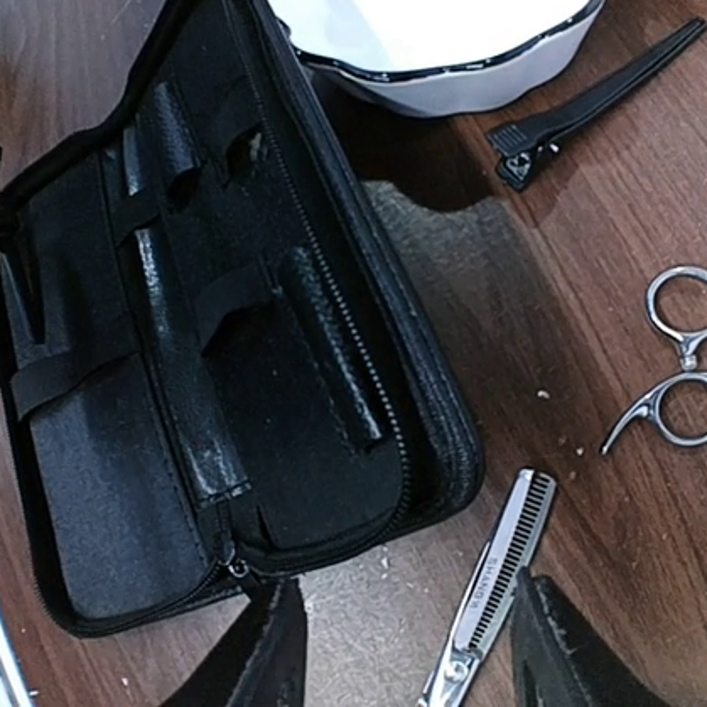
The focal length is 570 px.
For the bowl at (436, 5) and the black case at (233, 407), the object farther from the fingertips of the gripper is the bowl.
In camera directions, the black hair clip at (522, 140) must be moved to the black case at (233, 407) by 94 millimetres to the left, 86 millimetres down and 6 millimetres forward.
